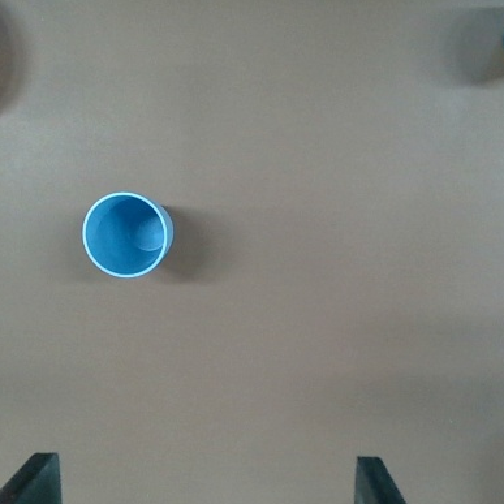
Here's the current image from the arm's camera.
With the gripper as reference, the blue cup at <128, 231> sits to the left.
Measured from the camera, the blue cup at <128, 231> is 0.560 meters away.
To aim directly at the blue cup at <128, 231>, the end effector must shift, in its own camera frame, up.
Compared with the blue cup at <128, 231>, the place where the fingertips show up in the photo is lower.
